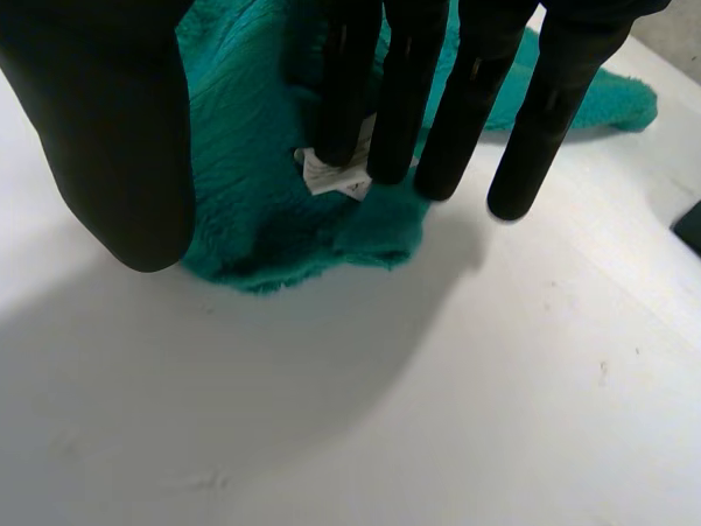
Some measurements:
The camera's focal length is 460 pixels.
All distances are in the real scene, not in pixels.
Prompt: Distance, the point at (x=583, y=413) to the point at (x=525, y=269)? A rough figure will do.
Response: 0.05 m.

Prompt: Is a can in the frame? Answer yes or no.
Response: No.

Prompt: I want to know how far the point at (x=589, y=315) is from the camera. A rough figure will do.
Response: 0.18 m.

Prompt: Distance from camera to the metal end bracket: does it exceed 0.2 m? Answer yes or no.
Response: I don't see any metal end bracket in this image.

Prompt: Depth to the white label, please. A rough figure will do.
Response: 0.14 m.

